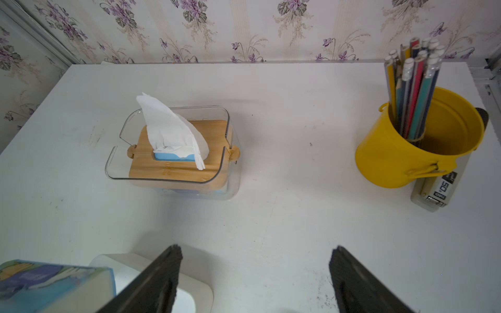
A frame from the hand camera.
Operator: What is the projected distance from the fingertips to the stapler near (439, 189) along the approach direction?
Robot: about 142 mm
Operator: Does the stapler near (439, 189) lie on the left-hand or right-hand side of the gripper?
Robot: right
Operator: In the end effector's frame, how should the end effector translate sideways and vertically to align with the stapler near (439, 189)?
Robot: right 264 mm / down 64 mm
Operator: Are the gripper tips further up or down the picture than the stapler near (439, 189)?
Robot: down
